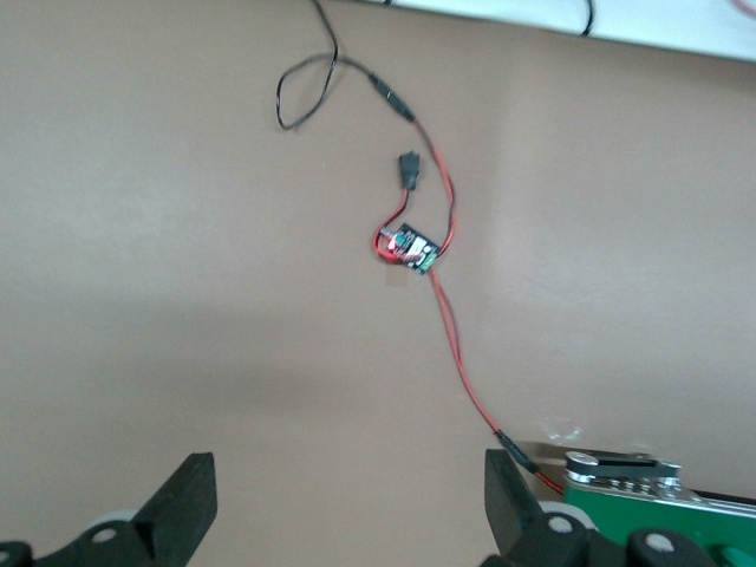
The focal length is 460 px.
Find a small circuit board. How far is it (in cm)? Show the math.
Position in the image: (418, 253)
Opposite edges: (392, 235), (432, 262)
Span in the image = sqrt((432 - 392)**2 + (262 - 235)**2) = 48 px
Real span ~ 5.1 cm
Depth = focal length * real span / span in the image = 460 * 5.1 / 48 = 48.9 cm
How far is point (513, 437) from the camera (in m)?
0.493
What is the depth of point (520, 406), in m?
0.492
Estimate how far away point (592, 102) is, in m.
0.486
